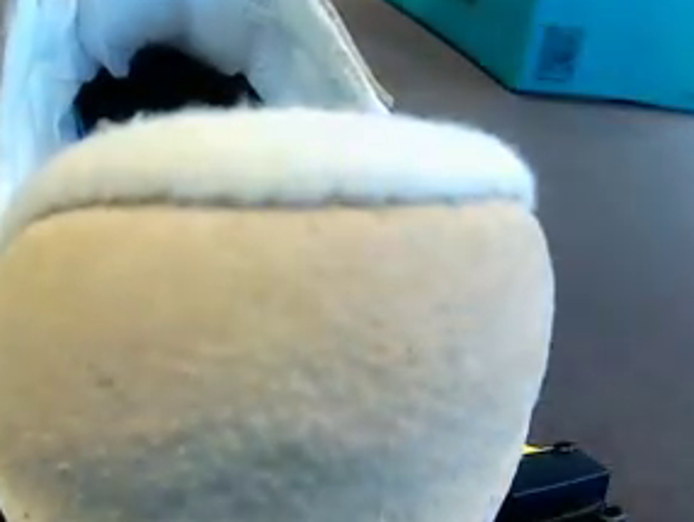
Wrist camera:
Which is farther away in this picture, the surface at column 649, row 241 or the surface at column 622, row 372? Answer: surface at column 649, row 241
Find the distance between the surface at column 112, row 511 and the camera. Use m. Answer: 0.044
What depth would a depth sensor at the camera report for the surface at column 612, row 76? Use m. Answer: 0.397
